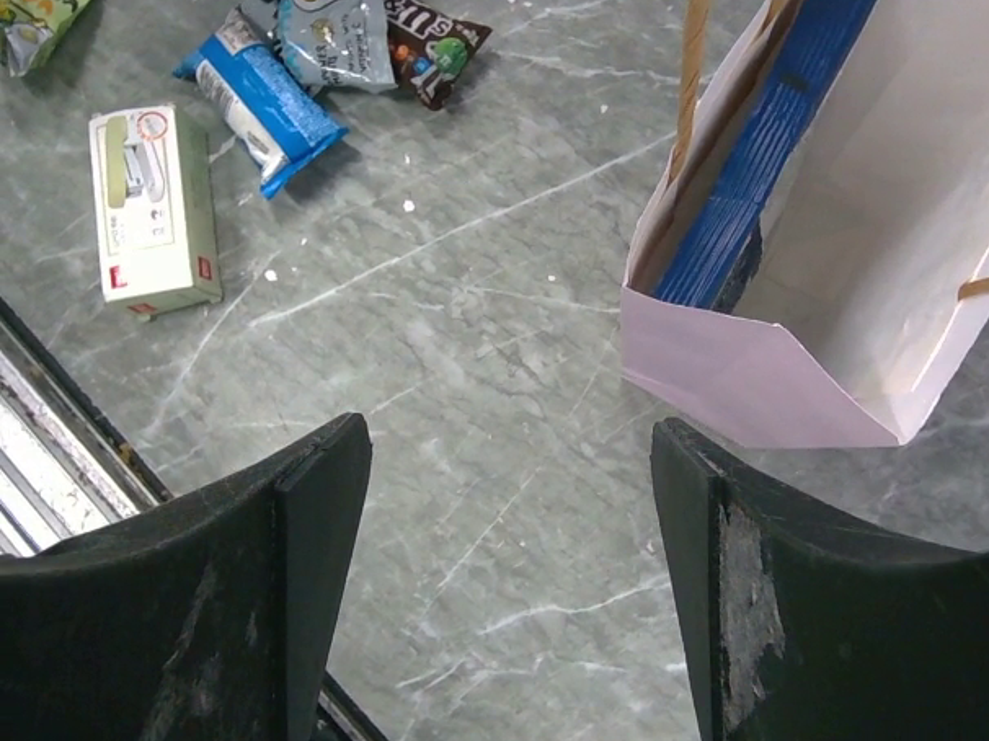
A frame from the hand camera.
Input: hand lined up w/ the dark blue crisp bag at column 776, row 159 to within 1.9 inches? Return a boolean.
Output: false
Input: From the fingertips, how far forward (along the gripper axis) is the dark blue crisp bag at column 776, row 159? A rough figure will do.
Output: 3 inches
